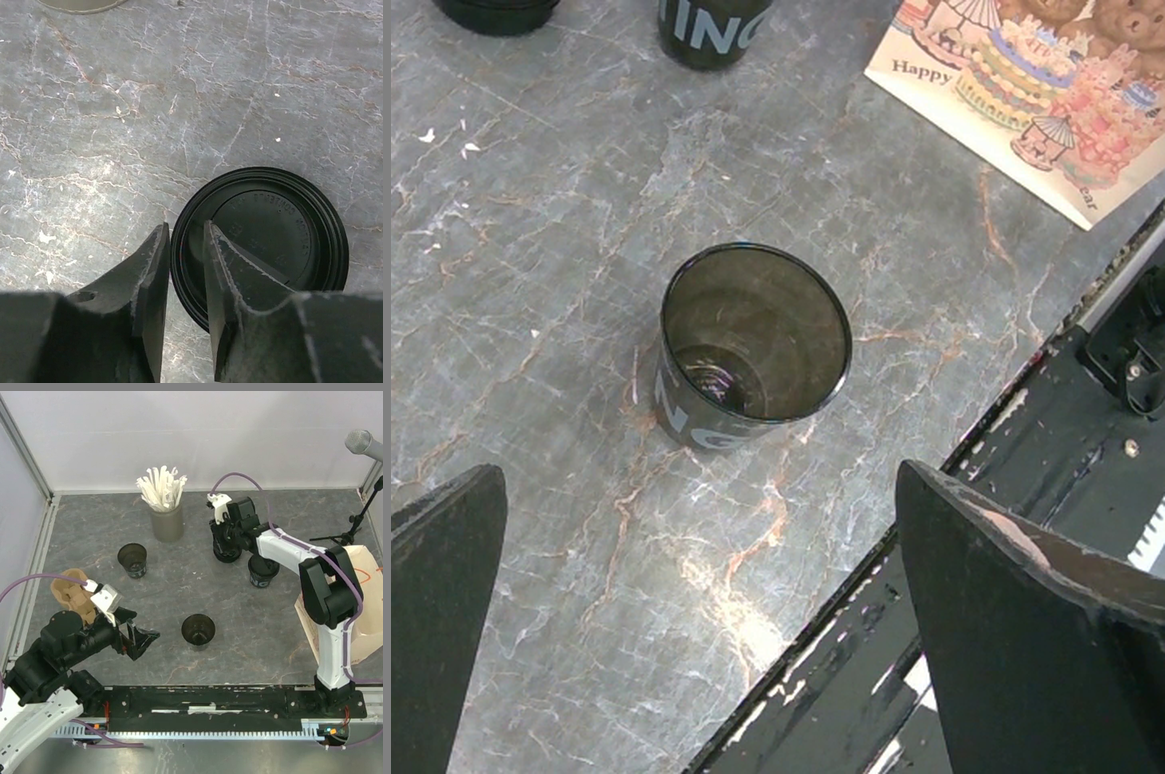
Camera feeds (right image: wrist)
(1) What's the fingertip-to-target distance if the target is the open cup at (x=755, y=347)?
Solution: 240 mm.
